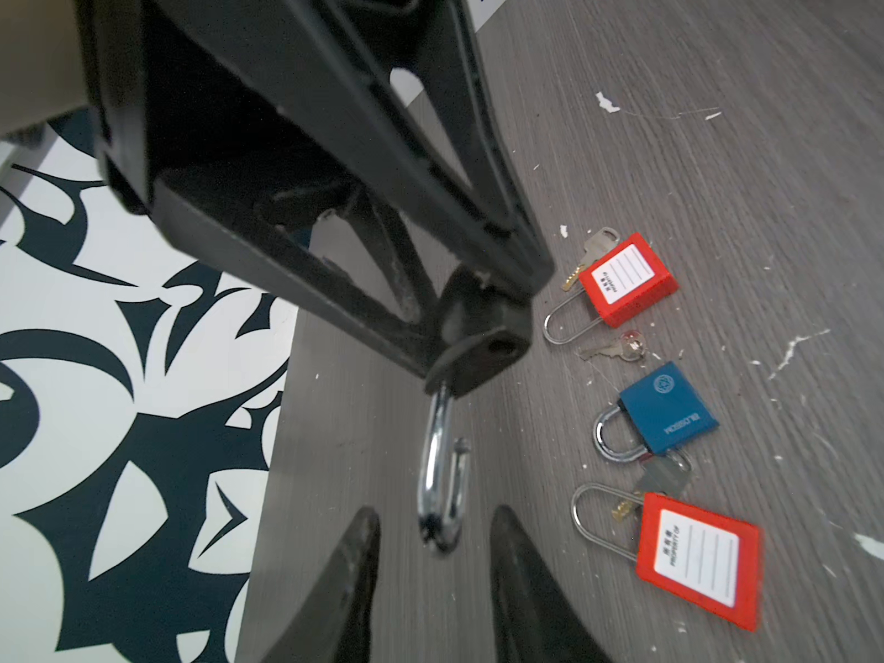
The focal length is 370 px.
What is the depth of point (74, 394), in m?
0.463
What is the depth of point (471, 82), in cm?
8.2
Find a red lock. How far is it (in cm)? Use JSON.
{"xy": [629, 279], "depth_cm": 23.3}
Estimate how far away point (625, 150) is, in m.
0.290
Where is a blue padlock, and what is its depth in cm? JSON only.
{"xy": [662, 406], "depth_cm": 20.4}
